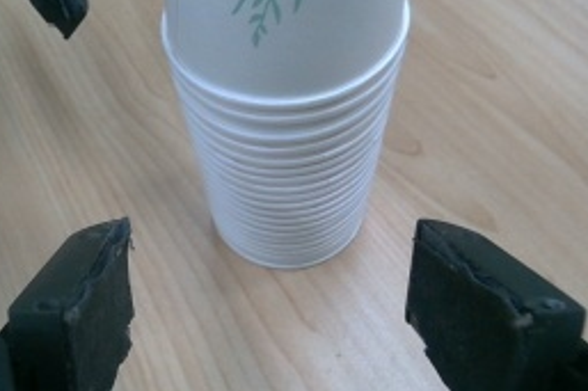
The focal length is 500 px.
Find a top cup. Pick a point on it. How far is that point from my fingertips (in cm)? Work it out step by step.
Where the fingertips would meet: pixel (269, 257), depth ≈ 11.2 cm
Top cup: pixel (282, 19), depth ≈ 11.1 cm
Forward = object depth − fingertip depth = 11.1 − 11.2 = -0.1 cm
Right of the fingertips ≈ 0.3 cm
Down from the fingertips ≈ -5.3 cm
Total distance = √(forward² + right² + down²) = √((-0.1)² + 0.3² + (-5.3)²) = 5.3 cm
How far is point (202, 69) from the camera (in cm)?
13.1
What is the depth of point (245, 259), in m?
0.23
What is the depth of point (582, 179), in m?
0.23
